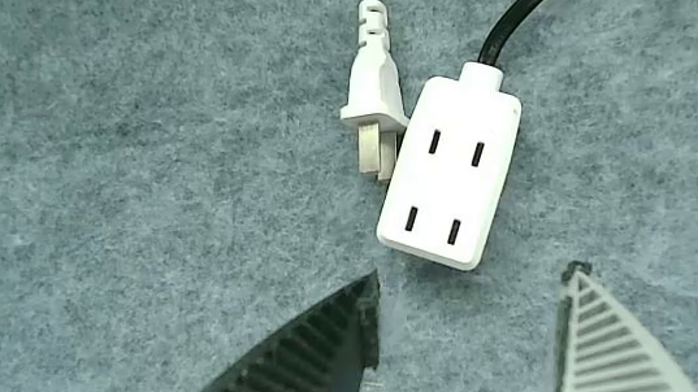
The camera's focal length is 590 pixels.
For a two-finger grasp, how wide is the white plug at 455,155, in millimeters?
29 mm.
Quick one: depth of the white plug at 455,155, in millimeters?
156 mm.
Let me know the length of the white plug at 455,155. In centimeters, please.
5.6 cm.
